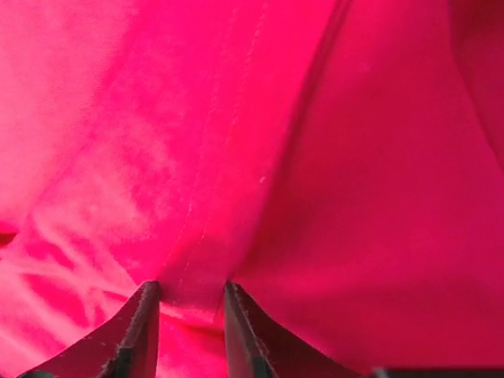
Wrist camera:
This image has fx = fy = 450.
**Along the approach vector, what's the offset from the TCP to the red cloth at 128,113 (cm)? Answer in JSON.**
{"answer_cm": 4.5}

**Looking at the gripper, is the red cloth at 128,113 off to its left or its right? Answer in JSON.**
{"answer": "left"}

